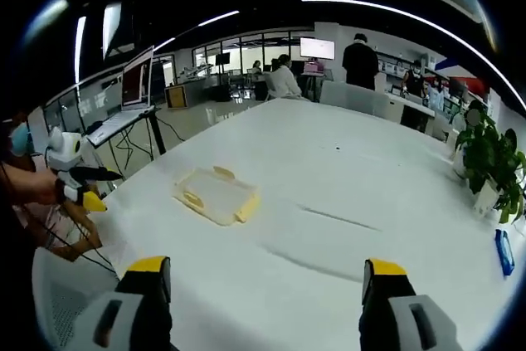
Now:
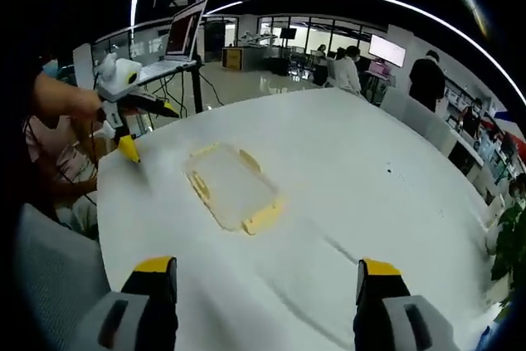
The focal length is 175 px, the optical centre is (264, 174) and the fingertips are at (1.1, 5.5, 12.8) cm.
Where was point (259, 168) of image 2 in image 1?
[233, 175]
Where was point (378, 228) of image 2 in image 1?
[344, 190]
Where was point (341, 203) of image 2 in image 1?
[306, 182]
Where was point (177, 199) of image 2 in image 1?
[176, 217]
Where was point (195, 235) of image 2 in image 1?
[199, 236]
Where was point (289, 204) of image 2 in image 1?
[266, 194]
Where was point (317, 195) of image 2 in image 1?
[284, 182]
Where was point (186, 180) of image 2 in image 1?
[178, 202]
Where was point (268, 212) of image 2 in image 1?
[251, 203]
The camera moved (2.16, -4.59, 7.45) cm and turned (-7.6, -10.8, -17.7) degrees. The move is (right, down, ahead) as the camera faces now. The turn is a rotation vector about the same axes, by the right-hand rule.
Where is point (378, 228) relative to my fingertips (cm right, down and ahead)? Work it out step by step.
Same point in image 1: (344, 190)
Lens distortion: too large to triangulate
Estimated depth ≈ 24.8 cm
Right of the camera ≈ 20.0 cm
Down from the camera ≈ 9.5 cm
From the fingertips = (right, down, depth) - fingertips = (20.0, 9.5, 24.8) - (1.1, 5.5, 12.8) = (18.9, 4.0, 12.0) cm
Between the fingers? no
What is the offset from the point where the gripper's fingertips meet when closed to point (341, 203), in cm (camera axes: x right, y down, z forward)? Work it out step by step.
Same point in image 1: (306, 182)
Lens distortion: too large to triangulate
Estimated depth ≈ 28.5 cm
Right of the camera ≈ 13.6 cm
Down from the camera ≈ 5.2 cm
From the fingertips = (right, down, depth) - fingertips = (13.6, 5.2, 28.5) - (1.1, 5.5, 12.8) = (12.5, -0.3, 15.7) cm
Between the fingers? no
